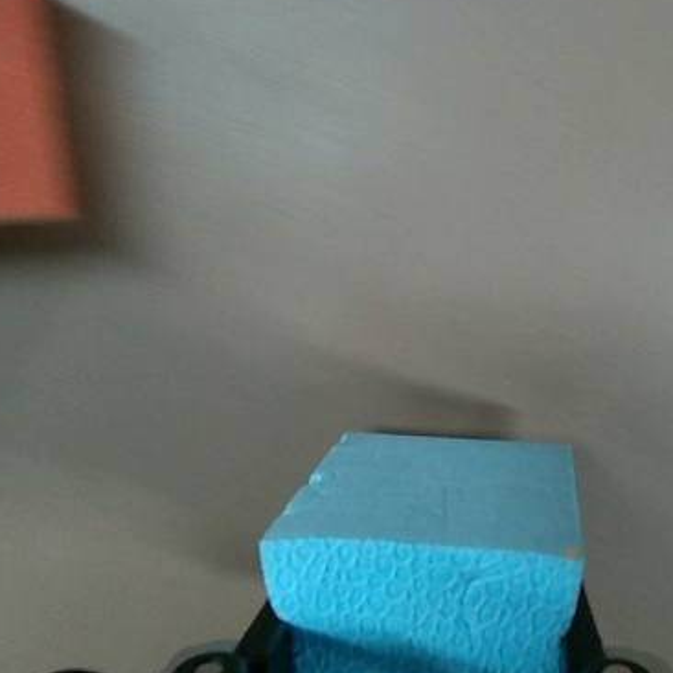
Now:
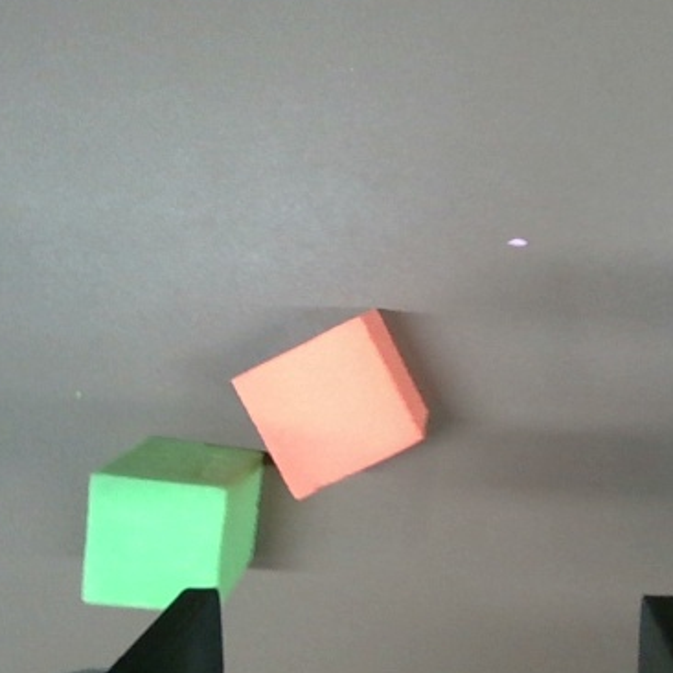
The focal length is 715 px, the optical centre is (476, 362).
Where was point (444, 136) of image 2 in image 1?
out of view
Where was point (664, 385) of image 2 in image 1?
[503, 334]
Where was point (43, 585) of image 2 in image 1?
out of view
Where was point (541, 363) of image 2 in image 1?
[305, 209]
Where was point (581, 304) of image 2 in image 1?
[413, 133]
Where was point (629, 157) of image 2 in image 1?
out of view
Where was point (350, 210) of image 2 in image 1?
out of view
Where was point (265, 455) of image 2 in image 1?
out of view
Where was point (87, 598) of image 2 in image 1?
out of view
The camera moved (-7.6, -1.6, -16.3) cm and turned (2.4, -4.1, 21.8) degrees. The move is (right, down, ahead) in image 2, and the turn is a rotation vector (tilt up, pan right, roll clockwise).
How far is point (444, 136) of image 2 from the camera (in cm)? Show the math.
Same point in image 1: out of view, so can't triangulate
Depth by eye ≈ 34.5 cm
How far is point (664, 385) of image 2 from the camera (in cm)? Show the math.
Same point in image 1: (503, 334)
Lens distortion: small
Without the rotation = (503, 334) rotated by (-2.4, 4.1, -21.8) degrees = (546, 345)
Disparity in x = 546 − 664 = -118 px
Pixels from centre = 546 − 476 = 70 px
Depth = (focal length × move right − pixels from centre × move ahead) / disparity = (715 × (-7.6) − 70 × (-16.3)) / (-118) = (-5434 − (-1141)) / (-118) = -4293 / (-118) = 36.4 cm
